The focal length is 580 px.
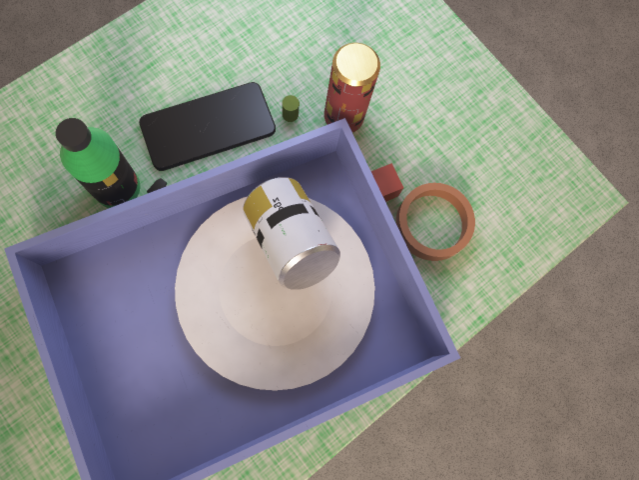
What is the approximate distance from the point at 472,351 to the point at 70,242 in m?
1.000

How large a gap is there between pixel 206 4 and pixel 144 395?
0.513 m

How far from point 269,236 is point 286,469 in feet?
0.867

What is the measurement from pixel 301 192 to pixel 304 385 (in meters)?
0.218

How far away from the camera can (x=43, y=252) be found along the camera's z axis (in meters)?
0.653

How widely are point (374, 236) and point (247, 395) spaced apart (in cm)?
24.4

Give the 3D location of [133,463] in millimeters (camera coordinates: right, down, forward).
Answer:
(-206, 247, 645)

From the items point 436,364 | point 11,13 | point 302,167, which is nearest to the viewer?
point 436,364

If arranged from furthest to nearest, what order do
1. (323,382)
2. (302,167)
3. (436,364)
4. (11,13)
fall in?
(11,13) → (302,167) → (323,382) → (436,364)

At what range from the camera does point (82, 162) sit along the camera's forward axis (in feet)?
1.929

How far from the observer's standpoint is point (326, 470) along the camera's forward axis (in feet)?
4.246

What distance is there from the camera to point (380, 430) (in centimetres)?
132.2

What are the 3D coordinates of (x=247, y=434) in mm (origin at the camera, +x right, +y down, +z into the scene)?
(-82, 220, 660)

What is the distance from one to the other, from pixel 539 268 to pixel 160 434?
19.54 inches

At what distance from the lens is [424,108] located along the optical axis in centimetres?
77.5

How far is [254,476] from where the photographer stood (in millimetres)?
653

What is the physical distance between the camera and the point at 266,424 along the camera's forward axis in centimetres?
66.4

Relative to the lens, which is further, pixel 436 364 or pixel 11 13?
pixel 11 13

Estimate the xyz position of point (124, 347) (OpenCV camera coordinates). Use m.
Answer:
(-0.225, 0.124, 0.673)

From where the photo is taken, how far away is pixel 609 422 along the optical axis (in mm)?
1361

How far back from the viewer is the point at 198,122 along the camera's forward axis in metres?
0.740

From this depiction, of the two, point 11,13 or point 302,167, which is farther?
point 11,13

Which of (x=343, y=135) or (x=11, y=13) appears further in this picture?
(x=11, y=13)
